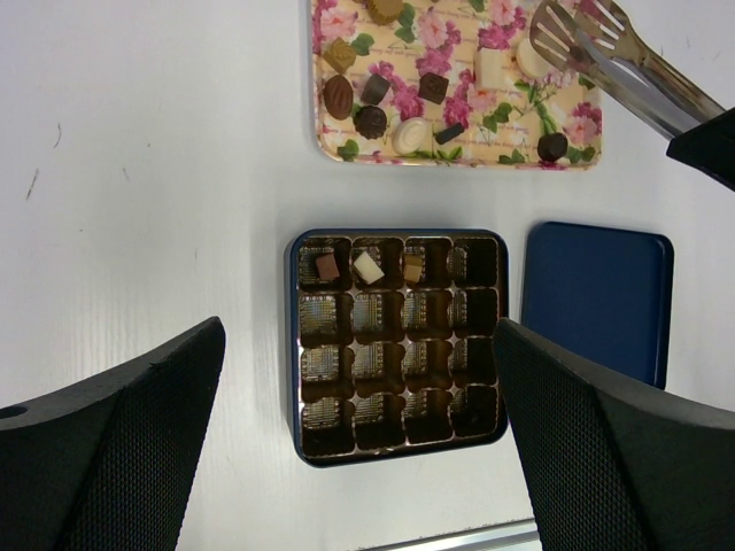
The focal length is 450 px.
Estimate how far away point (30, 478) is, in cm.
6.5
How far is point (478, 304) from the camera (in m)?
0.407
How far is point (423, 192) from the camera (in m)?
0.418
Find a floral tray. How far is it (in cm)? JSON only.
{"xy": [438, 37], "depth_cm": 41.7}
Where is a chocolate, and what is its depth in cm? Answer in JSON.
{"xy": [371, 121], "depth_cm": 39.4}
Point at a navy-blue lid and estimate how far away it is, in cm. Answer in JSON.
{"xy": [598, 281], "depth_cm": 47.4}
